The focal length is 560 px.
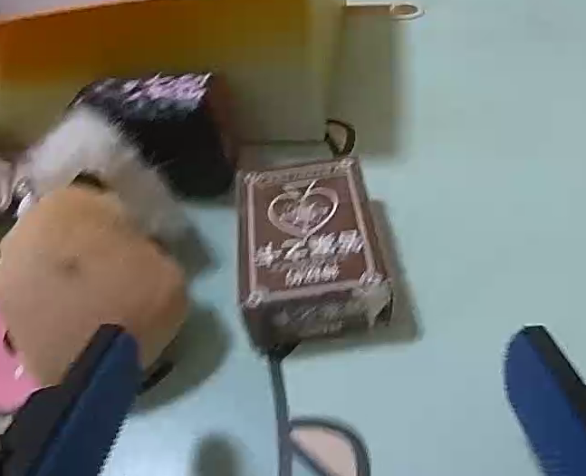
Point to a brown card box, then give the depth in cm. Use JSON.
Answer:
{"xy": [312, 249], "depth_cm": 14.6}

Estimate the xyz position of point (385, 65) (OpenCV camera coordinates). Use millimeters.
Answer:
(41, -76, 239)

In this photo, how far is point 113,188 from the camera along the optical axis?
14.4cm

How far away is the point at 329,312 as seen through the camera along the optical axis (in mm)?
142

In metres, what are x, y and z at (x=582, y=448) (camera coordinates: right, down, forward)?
(0.044, 0.033, 0.073)

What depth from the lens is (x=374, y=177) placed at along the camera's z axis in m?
0.19

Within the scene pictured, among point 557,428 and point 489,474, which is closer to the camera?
point 557,428

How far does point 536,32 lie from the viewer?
0.24 metres

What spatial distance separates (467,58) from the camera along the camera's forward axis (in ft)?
0.77

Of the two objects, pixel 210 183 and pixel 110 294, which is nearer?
pixel 110 294

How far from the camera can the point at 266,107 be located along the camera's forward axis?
0.642 ft

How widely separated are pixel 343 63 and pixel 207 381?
159 millimetres

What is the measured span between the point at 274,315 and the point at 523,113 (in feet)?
0.43

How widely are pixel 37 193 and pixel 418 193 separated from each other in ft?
0.40

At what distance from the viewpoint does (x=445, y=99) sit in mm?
216

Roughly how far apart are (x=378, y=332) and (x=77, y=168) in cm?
9.3

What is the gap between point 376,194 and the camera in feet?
0.61

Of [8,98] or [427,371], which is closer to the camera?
[427,371]

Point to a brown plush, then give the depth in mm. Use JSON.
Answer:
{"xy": [86, 286], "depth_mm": 129}
